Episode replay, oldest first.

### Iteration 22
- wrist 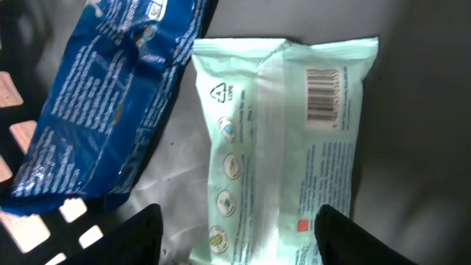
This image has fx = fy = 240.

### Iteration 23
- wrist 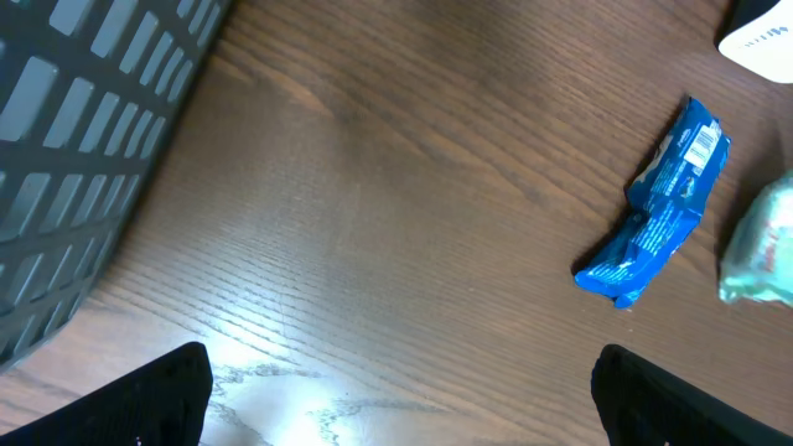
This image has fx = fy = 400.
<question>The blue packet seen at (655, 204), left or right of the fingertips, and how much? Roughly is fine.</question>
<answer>I'd say 0.19 m right.</answer>
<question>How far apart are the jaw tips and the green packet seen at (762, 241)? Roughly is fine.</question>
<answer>0.38 m from the fingertips.</answer>
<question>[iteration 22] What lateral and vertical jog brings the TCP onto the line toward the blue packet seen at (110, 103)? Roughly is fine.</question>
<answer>The move is 0.06 m left and 0.03 m up.</answer>
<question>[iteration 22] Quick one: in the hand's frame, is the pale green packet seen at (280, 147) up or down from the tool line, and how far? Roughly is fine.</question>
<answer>Move 0.02 m up.</answer>
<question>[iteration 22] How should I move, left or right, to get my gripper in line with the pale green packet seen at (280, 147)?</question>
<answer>Right, as far as I can tell.</answer>
